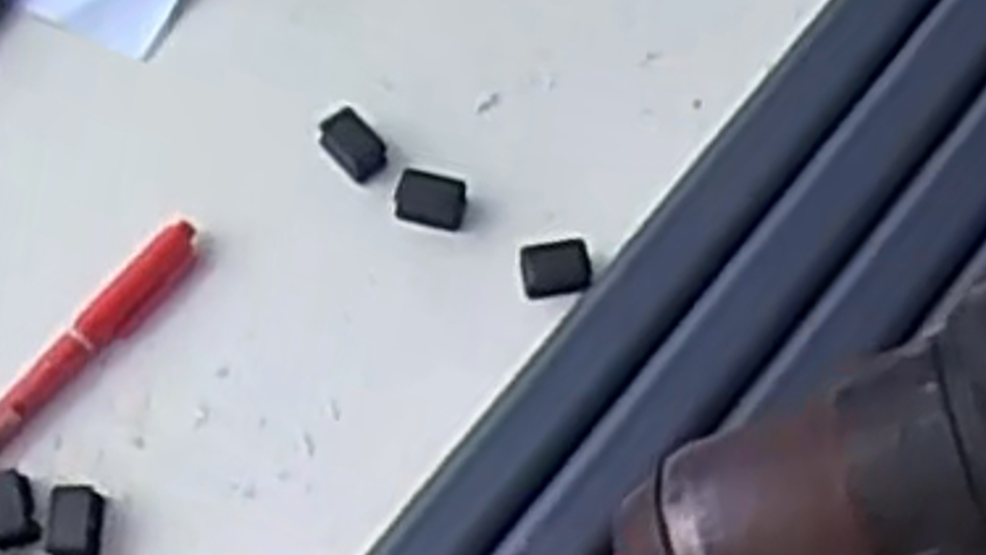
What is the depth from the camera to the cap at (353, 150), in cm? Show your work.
Edges: (326, 115), (380, 174)
Real size across the line of sight ≈ 2.7 cm
Size in the image = sqrt((380 - 326)^2 + (174 - 115)^2) = 80 px
Focal length ≈ 1680 px
Distance = focal length * real size / size in the image = 1680 * 2.7 / 80 = 56.7 cm
